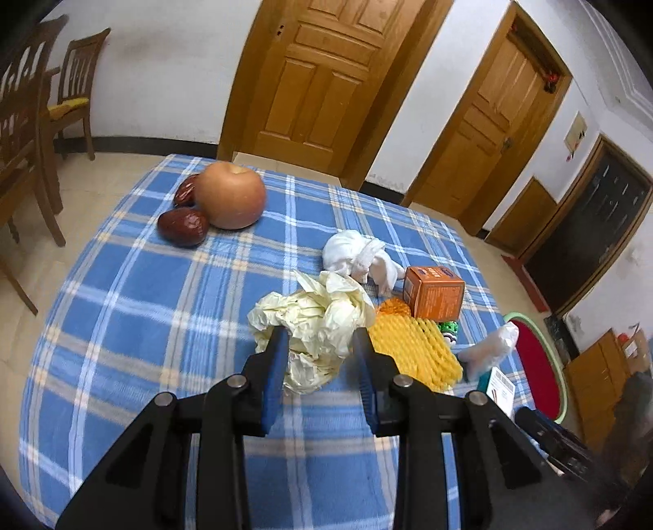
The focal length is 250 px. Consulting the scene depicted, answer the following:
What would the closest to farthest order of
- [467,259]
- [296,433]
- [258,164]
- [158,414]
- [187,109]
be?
[158,414] < [296,433] < [467,259] < [187,109] < [258,164]

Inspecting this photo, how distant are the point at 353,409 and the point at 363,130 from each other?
172.7cm

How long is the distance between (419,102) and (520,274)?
81.59 inches

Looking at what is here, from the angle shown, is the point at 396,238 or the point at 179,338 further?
the point at 396,238

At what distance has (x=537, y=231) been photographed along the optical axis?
2084 millimetres

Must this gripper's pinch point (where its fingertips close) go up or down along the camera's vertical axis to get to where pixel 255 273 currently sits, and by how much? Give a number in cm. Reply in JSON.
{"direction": "up", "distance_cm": 3.1}

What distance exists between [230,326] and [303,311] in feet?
0.285

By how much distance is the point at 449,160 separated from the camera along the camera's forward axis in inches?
68.79

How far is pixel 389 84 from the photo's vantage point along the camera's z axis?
1.215 metres

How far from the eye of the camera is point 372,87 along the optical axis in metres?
1.310

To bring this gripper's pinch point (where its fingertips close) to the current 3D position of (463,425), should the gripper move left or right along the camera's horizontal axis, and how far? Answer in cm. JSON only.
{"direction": "right", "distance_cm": 4.3}

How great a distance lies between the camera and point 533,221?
200.3 centimetres

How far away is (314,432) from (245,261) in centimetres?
15.8

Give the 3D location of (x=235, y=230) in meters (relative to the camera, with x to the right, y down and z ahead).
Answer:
(-0.092, -0.041, 0.249)

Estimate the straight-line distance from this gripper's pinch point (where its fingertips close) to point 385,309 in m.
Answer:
0.109

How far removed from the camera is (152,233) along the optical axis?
20.5 centimetres

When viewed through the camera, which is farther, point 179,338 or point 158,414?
point 179,338

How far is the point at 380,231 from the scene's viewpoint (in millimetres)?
345

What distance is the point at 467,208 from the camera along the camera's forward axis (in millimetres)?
2131

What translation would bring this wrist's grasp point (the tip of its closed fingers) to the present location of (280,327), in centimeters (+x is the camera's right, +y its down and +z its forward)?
(-2.0, -0.8, -1.8)

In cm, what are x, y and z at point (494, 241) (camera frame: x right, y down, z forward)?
(181.5, -29.7, 221.9)

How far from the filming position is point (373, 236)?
1.062 feet

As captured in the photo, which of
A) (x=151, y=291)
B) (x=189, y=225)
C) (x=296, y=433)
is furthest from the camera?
(x=189, y=225)

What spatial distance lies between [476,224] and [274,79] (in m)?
2.097

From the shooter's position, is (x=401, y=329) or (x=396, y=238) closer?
(x=401, y=329)

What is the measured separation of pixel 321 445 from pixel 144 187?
33.2cm

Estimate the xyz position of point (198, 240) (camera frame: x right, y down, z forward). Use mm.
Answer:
(-113, -27, 207)
